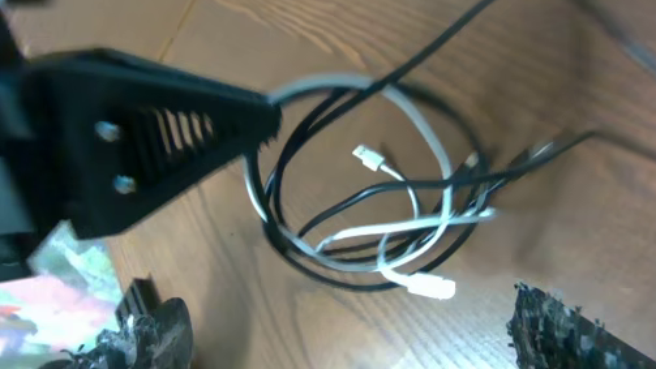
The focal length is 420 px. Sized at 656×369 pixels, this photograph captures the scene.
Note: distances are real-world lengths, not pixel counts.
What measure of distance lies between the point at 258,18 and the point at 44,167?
51.4 centimetres

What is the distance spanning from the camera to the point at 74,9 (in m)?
0.713

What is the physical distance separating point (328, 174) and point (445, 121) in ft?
0.420

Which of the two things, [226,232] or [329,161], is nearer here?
[329,161]

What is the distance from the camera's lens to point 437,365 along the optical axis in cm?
29.0

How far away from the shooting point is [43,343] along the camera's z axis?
98.2 cm

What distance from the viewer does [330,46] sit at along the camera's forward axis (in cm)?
47.5

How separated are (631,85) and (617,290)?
0.417 feet

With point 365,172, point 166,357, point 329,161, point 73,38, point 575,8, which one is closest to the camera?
point 166,357

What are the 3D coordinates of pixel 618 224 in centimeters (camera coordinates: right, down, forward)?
(17.1, 2.4, 24.1)

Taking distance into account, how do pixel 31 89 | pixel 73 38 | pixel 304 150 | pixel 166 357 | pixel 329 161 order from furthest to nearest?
pixel 73 38 > pixel 304 150 > pixel 329 161 > pixel 31 89 > pixel 166 357

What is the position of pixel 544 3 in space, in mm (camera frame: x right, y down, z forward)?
(164, -137, 314)

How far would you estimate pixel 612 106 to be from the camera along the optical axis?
0.858ft

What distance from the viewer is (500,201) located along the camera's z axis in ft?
0.963

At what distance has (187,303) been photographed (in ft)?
1.704

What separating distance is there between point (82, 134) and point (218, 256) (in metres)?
0.378

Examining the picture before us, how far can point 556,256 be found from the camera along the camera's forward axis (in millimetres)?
259

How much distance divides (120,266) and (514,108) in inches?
24.31

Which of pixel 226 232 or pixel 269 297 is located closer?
pixel 269 297

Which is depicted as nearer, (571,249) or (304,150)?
(571,249)

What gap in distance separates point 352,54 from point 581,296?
1.021 feet

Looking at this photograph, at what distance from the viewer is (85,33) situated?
0.737 m

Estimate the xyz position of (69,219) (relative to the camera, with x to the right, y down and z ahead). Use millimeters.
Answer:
(-93, 13, 155)
